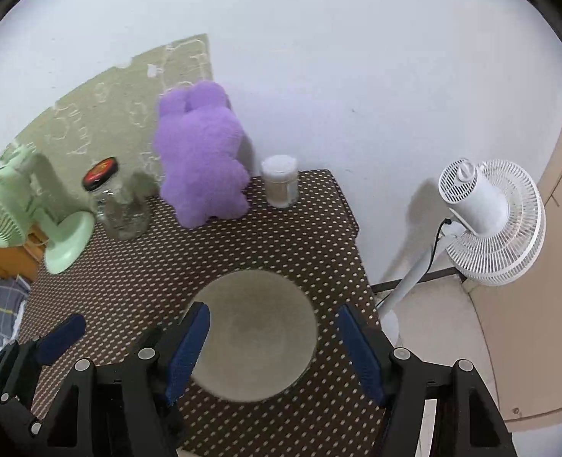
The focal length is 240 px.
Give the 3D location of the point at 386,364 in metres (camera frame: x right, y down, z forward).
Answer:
(0.038, 0.048, 0.068)

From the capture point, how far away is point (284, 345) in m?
0.19

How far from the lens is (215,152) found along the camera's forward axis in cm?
30.4

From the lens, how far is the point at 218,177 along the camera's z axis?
316 millimetres

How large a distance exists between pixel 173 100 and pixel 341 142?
305 millimetres

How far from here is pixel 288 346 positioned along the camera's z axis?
0.604 feet

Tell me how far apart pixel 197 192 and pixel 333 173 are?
0.28m

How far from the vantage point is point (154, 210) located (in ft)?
1.34

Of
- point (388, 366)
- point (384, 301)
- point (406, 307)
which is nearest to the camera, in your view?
point (388, 366)

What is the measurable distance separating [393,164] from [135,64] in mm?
530

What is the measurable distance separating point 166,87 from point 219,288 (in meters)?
0.32

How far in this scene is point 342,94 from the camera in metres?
0.35

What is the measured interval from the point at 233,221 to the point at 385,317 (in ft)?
2.70

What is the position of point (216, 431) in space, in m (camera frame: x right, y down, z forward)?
(-0.068, 0.215, 0.175)

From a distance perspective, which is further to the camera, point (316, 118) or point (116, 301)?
point (316, 118)

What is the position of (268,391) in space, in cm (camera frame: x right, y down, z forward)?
(-0.9, 13.0, 15.6)

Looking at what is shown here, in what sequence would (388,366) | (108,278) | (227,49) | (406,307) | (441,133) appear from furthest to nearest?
1. (406,307)
2. (441,133)
3. (108,278)
4. (227,49)
5. (388,366)

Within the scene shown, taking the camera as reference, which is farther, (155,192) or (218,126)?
(155,192)

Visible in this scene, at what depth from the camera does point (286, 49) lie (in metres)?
0.28

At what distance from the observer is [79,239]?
361 millimetres

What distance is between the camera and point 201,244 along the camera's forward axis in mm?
345

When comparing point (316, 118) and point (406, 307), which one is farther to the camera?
point (406, 307)

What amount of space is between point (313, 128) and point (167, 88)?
0.850 feet
